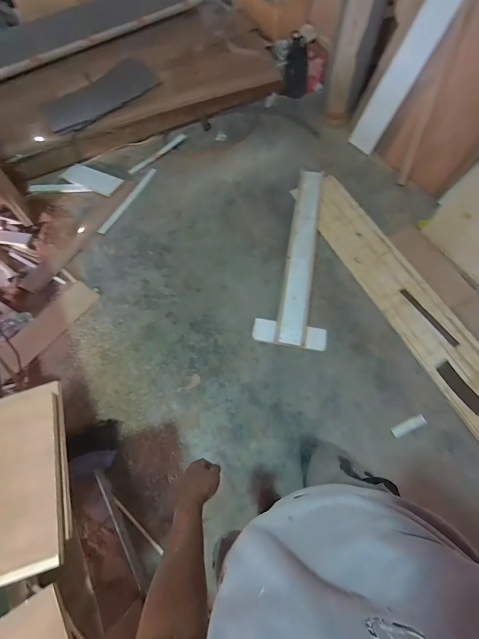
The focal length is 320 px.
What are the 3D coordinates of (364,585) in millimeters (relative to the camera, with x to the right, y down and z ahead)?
(107, 227, 273)

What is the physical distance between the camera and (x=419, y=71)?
6.140ft

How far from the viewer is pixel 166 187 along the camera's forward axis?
6.964 feet

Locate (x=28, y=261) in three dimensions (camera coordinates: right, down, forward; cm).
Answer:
(-121.4, -33.4, 182.3)

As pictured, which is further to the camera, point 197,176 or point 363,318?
point 197,176

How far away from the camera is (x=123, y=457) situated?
135.2cm

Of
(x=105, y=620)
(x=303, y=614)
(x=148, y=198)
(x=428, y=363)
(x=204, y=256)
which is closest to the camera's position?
(x=303, y=614)

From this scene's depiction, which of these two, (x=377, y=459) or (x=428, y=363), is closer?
(x=377, y=459)

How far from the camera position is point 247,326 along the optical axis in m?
1.62

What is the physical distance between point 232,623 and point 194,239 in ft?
5.89

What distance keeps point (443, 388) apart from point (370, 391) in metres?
0.33

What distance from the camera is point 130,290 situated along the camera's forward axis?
1658mm

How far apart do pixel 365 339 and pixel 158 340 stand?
102.9cm

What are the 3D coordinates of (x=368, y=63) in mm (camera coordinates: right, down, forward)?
(840, -1666, 2078)

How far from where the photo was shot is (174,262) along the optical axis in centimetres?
180.3

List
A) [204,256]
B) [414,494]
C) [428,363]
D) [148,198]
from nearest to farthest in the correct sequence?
[414,494] → [428,363] → [204,256] → [148,198]

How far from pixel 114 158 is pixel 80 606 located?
2.48 meters

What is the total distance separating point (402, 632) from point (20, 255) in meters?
2.21

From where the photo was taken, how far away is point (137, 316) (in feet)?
5.34

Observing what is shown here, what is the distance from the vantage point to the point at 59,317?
5.458ft

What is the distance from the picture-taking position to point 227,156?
218.9 centimetres

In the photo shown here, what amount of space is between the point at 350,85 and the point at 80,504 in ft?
9.23
